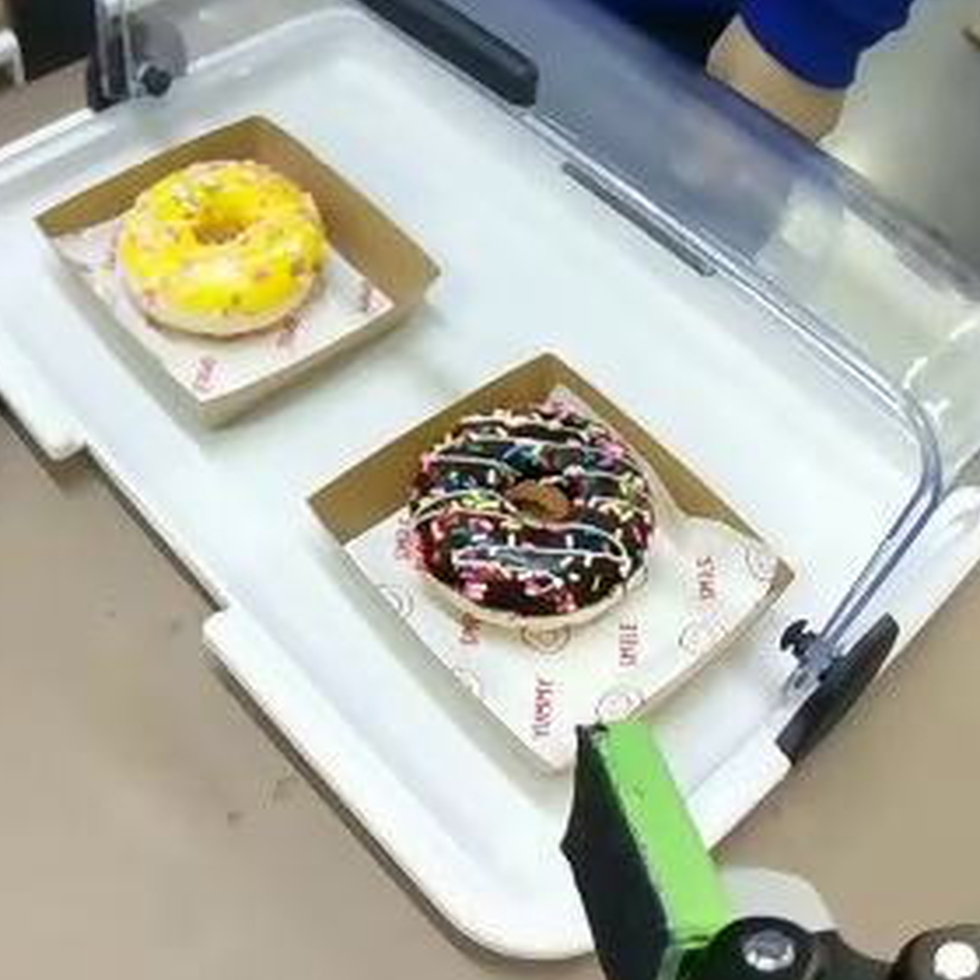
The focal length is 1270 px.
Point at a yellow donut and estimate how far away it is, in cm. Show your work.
Pixel: (222, 243)
Opposite edges: (120, 248), (323, 248)
Size in the image = 323 - 120 = 203 px
Actual size ≈ 9.0 cm
Depth = focal length · actual size / size in the image = 1270 · 9.0 / 203 = 56.3 cm
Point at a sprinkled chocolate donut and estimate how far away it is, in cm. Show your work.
Pixel: (533, 505)
Opposite edges: (411, 512), (652, 512)
Size in the image = 652 - 411 = 241 px
Actual size ≈ 9.1 cm
Depth = focal length · actual size / size in the image = 1270 · 9.1 / 241 = 48.0 cm
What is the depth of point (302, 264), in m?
0.553
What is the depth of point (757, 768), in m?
0.404
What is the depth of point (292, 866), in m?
0.414
